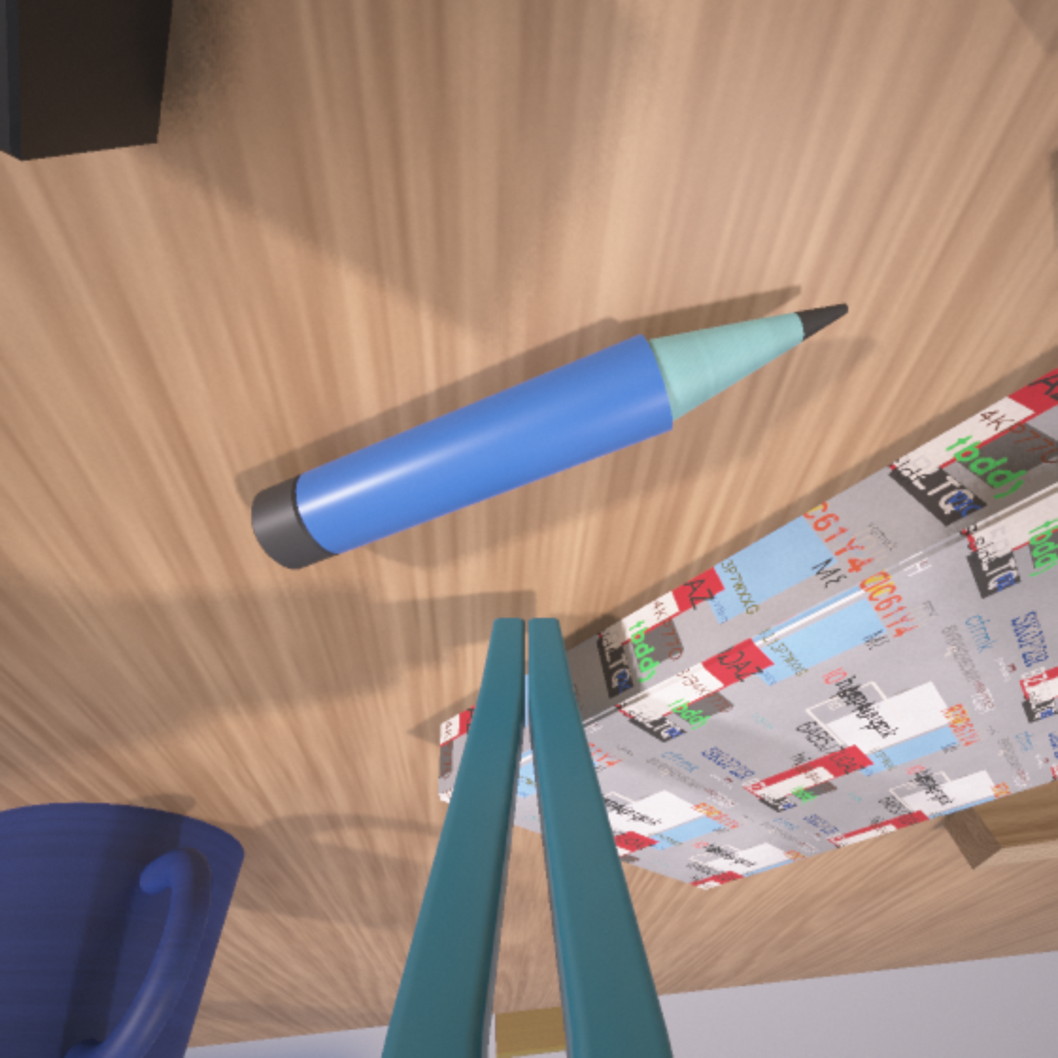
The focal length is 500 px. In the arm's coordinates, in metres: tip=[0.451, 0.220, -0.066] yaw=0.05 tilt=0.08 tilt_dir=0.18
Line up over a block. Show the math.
Block: pixel (1007, 828)
Going straight down, the gripper lands at: (523, 611)
Gap right in the image ≈ 0.220 m
Gap up in the image ≈ -0.158 m
Image right, in the arm's axes = (cos(yaw), sin(yaw)) = (cos(0.05), sin(0.05)) = (0.999, 0.050)
Image up, in the arm's axes = (-sin(yaw), cos(yaw)) = (-0.050, 0.999)
Move = gap right · image right + gap up · image up = 0.220 · (0.999, 0.050) + (-0.158) · (-0.050, 0.999) = (0.228, -0.147) m
Goal = tip + move = (0.451, 0.220) + (0.228, -0.147) = (0.679, 0.073) m
Length of the move = √(0.228² + (-0.147)²) = 0.271 m
Lined up to begin with (within 0.02 m)? 0.271 ≥ 0.02, so no
